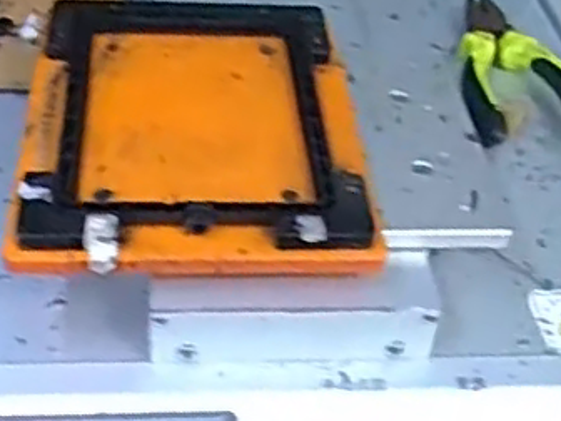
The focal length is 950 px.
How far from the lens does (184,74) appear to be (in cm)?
47.8

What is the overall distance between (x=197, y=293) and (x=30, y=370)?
77 millimetres

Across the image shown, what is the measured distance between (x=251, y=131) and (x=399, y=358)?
4.92 inches

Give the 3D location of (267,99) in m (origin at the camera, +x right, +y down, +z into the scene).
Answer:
(-0.006, -0.053, 0.464)

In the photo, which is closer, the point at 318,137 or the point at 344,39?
the point at 318,137

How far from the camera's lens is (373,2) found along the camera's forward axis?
0.659m

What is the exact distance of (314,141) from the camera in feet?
1.410

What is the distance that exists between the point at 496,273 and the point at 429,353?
6.8 centimetres

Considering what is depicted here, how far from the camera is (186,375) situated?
1.292 ft

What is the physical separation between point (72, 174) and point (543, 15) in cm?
39.2

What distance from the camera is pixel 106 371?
39.2cm

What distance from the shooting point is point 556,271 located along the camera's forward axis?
46.3 centimetres

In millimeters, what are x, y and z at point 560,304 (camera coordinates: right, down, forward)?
(131, 44, 446)

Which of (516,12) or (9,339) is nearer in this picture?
(9,339)

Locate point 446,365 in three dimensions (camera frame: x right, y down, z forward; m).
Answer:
(0.072, 0.067, 0.409)

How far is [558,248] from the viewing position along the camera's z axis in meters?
0.478

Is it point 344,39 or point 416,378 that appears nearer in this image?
point 416,378

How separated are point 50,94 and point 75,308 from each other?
10.7cm

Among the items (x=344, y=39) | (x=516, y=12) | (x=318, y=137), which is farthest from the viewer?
(x=516, y=12)

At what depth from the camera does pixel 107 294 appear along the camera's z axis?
42.7 cm

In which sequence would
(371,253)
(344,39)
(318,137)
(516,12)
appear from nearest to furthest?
(371,253) < (318,137) < (344,39) < (516,12)

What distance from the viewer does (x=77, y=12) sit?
19.69 inches

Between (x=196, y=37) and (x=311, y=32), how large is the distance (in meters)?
0.060
